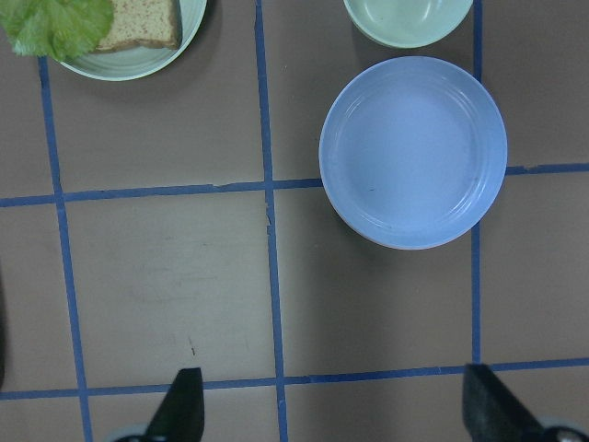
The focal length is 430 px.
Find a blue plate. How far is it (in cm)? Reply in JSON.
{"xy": [414, 142], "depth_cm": 48.4}
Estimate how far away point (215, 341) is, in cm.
51.6
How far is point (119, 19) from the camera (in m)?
0.444
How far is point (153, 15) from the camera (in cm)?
44.4
